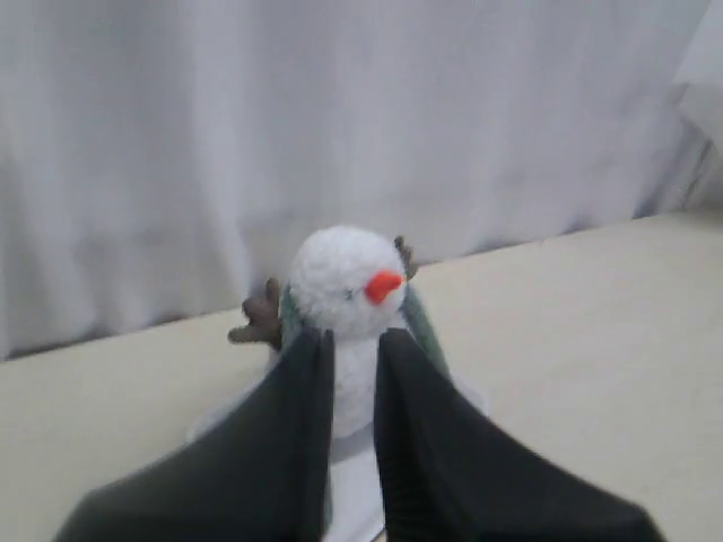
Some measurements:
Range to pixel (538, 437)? 57.4cm
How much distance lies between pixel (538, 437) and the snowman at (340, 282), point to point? 26.9cm
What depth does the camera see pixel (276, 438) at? 7.3cm
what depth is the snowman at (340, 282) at 49.8cm
